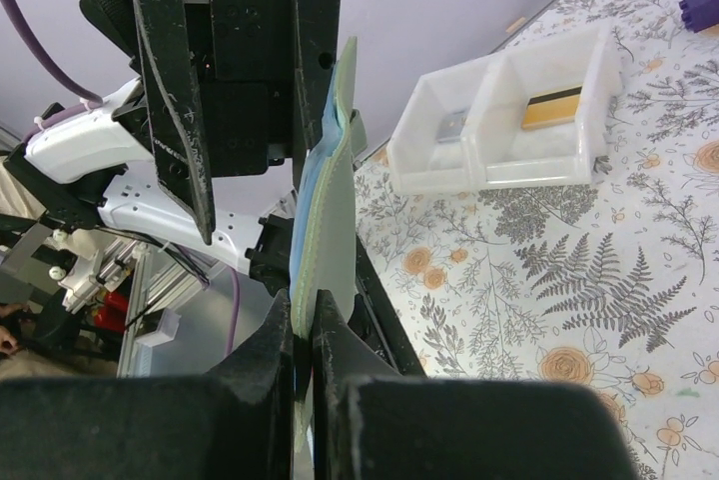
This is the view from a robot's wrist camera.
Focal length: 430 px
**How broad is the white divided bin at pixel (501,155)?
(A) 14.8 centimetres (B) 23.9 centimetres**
B

